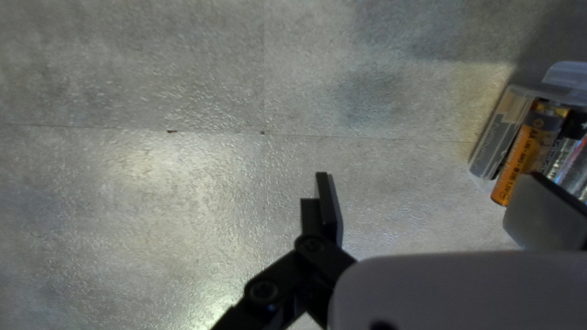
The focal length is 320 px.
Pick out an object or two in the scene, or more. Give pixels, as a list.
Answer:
- clear container [492,143]

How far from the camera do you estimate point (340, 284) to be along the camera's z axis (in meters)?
0.077

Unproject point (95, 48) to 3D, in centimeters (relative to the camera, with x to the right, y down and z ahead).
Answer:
(-10.0, -6.3, 16.4)

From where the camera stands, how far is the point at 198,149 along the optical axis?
19.2cm

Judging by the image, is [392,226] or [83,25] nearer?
[83,25]

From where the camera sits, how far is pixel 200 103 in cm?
17.8

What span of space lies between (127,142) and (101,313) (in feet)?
0.554

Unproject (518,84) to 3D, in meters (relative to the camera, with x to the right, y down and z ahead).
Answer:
(0.119, -0.046, 0.168)

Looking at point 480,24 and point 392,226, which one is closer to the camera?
point 480,24

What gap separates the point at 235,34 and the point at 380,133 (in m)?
0.096

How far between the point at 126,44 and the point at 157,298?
195mm

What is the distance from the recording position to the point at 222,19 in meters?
0.157

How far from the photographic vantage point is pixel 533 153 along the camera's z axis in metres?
0.160

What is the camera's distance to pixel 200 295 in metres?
0.257

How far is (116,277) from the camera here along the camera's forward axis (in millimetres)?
247

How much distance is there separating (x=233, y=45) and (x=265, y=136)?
52 millimetres

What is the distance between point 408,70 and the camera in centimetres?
16.8

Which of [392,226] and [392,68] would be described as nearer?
[392,68]
